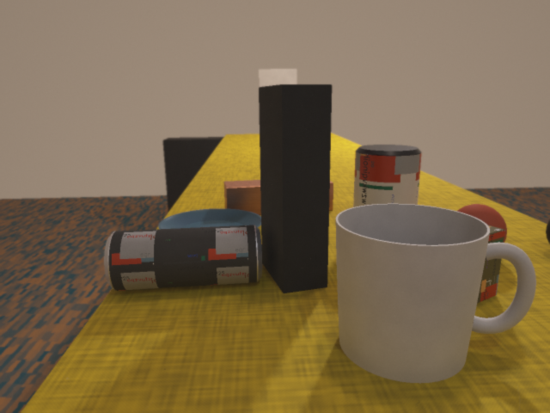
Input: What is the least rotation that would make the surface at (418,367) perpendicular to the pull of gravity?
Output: 86°.
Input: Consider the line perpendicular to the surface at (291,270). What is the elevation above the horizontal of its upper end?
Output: 0°.
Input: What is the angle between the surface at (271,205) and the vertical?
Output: 0°.
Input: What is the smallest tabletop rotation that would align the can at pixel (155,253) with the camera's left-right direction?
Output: 7°.
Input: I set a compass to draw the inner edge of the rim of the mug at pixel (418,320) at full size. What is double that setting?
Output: 9 centimetres.
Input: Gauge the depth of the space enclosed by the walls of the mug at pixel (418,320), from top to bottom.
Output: 9 centimetres.
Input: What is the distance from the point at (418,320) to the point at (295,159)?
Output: 16 centimetres.
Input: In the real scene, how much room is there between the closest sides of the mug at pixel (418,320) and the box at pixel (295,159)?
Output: 5 centimetres.
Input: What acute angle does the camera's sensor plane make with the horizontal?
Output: 76°.
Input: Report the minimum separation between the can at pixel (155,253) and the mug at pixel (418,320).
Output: 9 centimetres.
